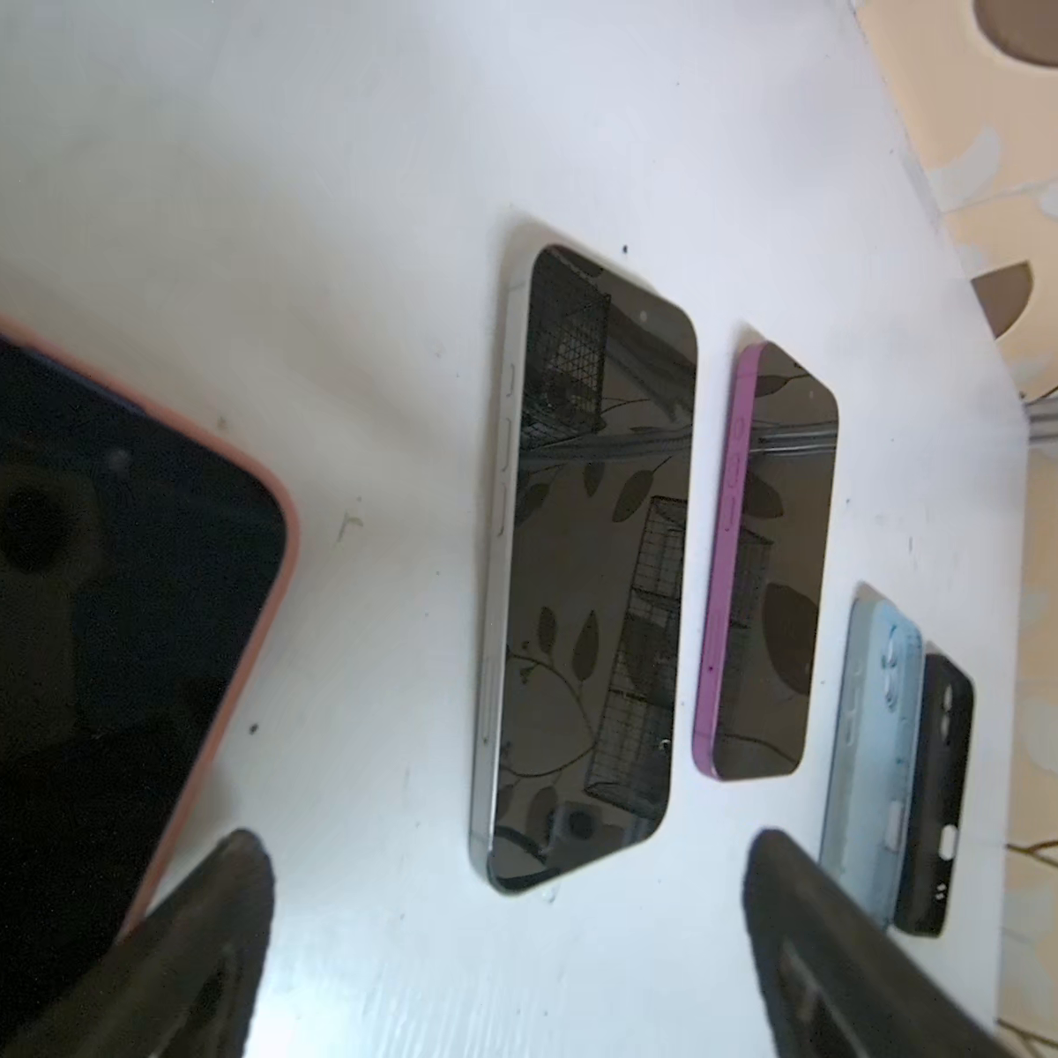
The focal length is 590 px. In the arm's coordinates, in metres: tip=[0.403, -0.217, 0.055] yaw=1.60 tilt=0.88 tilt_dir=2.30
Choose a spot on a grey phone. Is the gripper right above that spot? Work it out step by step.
Grey phone: pixel (582, 567)
Where the gripper would land: (374, 798)
Error right in the image ≈ 0.053 m
Error up in the image ≈ 0.044 m
Image right, in the arm's axes = (cos(yaw), sin(yaw)) = (cos(1.60), sin(1.60)) = (-0.029, 1.000)
Image up, in the arm's axes = (-sin(yaw), cos(yaw)) = (-1.000, -0.029)
Move = error right × image right + error up × image up = 0.053 × (-0.029, 1.000) + 0.044 × (-1.000, -0.029) = (-0.046, 0.052) m
Goal = tip + move = (0.403, -0.217) + (-0.046, 0.052) = (0.357, -0.165) m
Distance to move = √((-0.046)² + 0.052²) = 0.069 m
Lined up (within 0.02 m)? 0.069 ≥ 0.02, so no
